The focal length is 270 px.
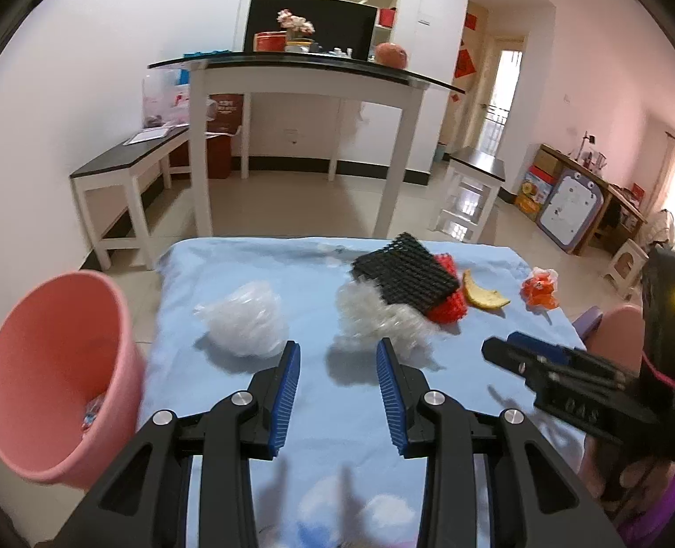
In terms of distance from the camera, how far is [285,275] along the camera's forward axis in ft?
0.96

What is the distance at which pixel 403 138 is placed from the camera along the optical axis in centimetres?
73.4

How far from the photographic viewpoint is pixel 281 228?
130.7 cm

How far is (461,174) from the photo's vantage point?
1.25 metres

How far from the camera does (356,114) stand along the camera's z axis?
168.5 centimetres

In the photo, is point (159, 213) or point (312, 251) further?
point (159, 213)

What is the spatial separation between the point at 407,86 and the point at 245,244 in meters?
0.66

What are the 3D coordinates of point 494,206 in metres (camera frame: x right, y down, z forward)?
(1.446, -0.624, 2.163)

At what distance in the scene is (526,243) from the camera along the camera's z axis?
67.21 inches

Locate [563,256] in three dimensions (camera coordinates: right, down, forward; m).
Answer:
(1.929, -0.154, 1.731)

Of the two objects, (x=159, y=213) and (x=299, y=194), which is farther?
(x=299, y=194)

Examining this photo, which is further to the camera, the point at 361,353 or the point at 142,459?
the point at 361,353

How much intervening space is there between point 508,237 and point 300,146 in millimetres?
1669

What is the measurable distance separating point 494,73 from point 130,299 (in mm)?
4040

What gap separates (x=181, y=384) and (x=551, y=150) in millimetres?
3034

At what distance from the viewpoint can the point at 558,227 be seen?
1.84m

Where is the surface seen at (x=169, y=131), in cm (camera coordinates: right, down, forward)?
(-81.2, -69.3, 100.2)

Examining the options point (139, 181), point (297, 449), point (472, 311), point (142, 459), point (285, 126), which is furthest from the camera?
point (285, 126)

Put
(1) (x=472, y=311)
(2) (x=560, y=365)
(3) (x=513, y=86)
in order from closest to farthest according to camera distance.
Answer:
(2) (x=560, y=365)
(1) (x=472, y=311)
(3) (x=513, y=86)

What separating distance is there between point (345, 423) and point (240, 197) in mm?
1552

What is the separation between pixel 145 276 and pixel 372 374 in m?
1.06

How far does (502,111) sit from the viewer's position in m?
2.33

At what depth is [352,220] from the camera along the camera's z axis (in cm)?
146.5
